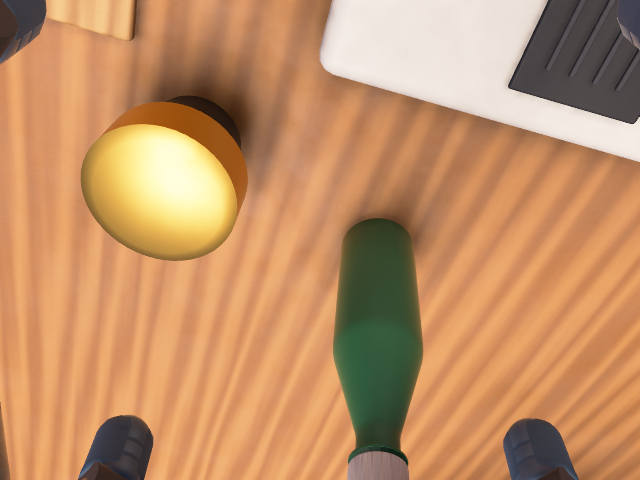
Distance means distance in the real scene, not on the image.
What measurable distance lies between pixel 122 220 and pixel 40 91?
0.108 meters

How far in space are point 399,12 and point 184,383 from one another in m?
0.347

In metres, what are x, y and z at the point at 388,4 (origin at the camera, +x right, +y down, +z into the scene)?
(0.032, -0.109, 0.256)

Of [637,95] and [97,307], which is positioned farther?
[97,307]

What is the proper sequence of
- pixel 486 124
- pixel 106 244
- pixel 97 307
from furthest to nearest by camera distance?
pixel 97 307 > pixel 106 244 > pixel 486 124

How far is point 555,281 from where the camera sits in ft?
1.229

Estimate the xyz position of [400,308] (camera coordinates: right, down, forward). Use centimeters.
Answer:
(4.2, 3.6, 28.7)

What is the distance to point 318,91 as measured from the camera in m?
0.311

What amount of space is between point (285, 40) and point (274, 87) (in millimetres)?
27

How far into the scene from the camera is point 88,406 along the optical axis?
49.9 cm

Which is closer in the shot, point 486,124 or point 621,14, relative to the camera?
point 621,14

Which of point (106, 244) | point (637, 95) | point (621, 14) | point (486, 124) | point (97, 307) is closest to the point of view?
point (621, 14)

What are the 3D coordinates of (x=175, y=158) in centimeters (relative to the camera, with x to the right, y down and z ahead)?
(-6.9, -3.9, 26.2)

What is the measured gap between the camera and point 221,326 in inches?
16.77

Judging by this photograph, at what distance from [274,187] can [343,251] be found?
0.196ft

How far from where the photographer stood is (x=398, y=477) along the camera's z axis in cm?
22.2

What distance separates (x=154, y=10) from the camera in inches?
11.54

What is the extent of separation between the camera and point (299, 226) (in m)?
0.366

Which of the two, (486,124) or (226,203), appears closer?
(226,203)

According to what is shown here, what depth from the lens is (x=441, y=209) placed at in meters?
0.349

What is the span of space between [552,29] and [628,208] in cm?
14.2

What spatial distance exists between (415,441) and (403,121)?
11.93 inches

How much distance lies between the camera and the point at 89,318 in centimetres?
43.3
